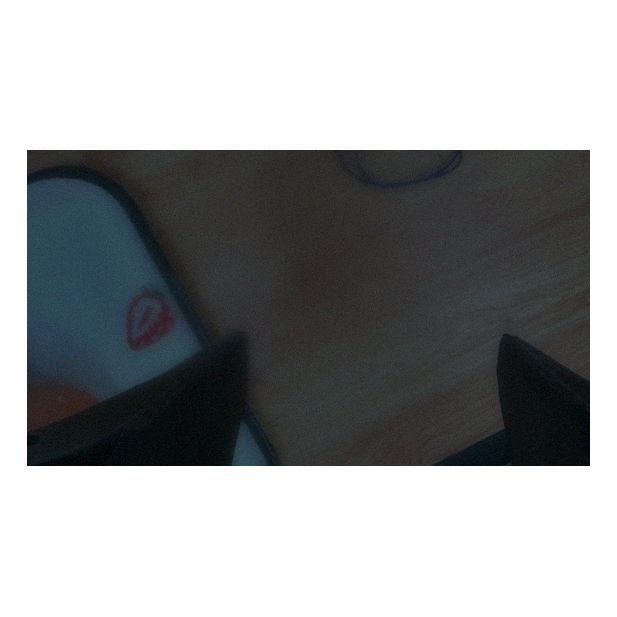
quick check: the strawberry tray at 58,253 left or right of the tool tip Left.
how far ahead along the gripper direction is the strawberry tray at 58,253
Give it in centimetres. 14.0 centimeters.
